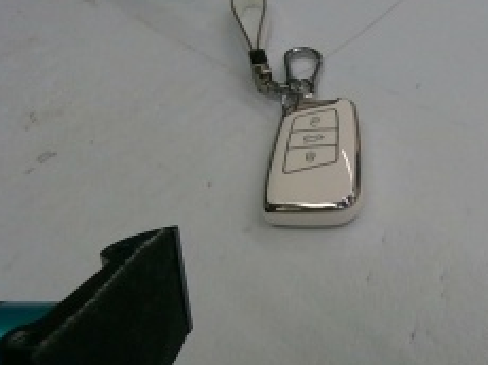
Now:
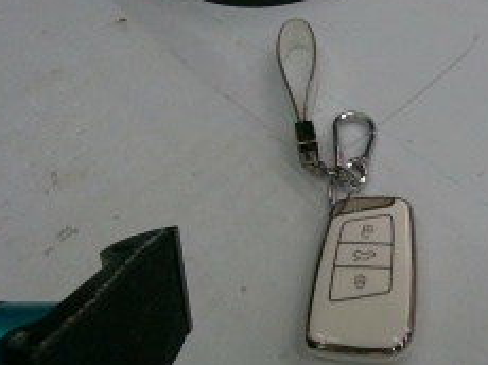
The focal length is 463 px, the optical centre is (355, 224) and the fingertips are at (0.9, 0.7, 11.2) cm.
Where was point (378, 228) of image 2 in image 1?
[325, 118]
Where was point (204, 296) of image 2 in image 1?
[174, 190]
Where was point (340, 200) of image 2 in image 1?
[291, 105]
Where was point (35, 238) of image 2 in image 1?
[16, 162]
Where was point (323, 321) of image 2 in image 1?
[279, 189]
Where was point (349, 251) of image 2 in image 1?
[299, 136]
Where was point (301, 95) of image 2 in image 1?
[255, 39]
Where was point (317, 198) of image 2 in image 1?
[271, 112]
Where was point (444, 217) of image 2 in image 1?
[386, 118]
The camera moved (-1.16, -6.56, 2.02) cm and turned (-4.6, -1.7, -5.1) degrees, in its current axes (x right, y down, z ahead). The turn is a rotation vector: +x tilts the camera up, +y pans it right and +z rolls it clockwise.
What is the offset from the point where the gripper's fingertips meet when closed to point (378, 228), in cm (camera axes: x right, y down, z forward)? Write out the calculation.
In image 1: (325, 118)
Lens distortion: small
With the camera's turn undone = (325, 118) rotated by (4.6, 1.7, 5.1) degrees = (350, 77)
Parallax in y = 77 - 228 = -151 px
Pixels from centre = 77 - 224 = -147 px
Depth = (focal length * move down - pixels from centre * move ahead) / parallax = (463 * (-6.56) - (-147) * 2.02) / (-151) = (-3037.28 - (-296.94)) / (-151) = -2740.34 / (-151) = 18.1 cm
Right of the camera = (x - centre x) * depth / focal length = (378 - 355) * 18.1 / 463 = 0.9 cm
Down from the camera = (y - centre y) * depth / focal length = (228 - 224) * 18.1 / 463 = 0.2 cm
Offset = (right, down, depth) - fingertips = (0.9, 0.2, 18.1) - (0.9, 0.7, 11.2) = (0.0, -0.5, 6.9) cm
Is that point where the fingertips would close? no
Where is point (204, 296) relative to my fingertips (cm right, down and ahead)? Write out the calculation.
In image 1: (174, 190)
Lens distortion: small
With the camera's turn undone = (174, 190) rotated by (4.6, 1.7, 5.1) degrees = (193, 138)
Parallax in y = 138 - 296 = -158 px
Pixels from centre = 138 - 224 = -86 px
Depth = (focal length * move down - pixels from centre * move ahead) / parallax = (463 * (-6.56) - (-86) * 2.02) / (-158) = (-3037.28 - (-173.72)) / (-158) = -2863.56 / (-158) = 18.1 cm
Right of the camera = (x - centre x) * depth / focal length = (204 - 355) * 18.1 / 463 = -5.9 cm
Down from the camera = (y - centre y) * depth / focal length = (296 - 224) * 18.1 / 463 = 2.8 cm
Offset = (right, down, depth) - fingertips = (-5.9, 2.8, 18.1) - (0.9, 0.7, 11.2) = (-6.8, 2.1, 6.9) cm
Is that point where the fingertips would close? no
